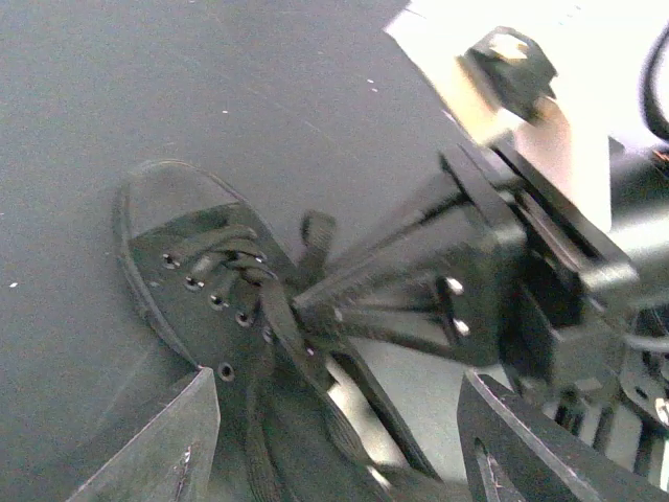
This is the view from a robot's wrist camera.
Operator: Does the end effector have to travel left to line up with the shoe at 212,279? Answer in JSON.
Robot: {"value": true}
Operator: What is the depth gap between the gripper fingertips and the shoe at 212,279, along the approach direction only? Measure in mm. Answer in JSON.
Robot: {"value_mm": 102}
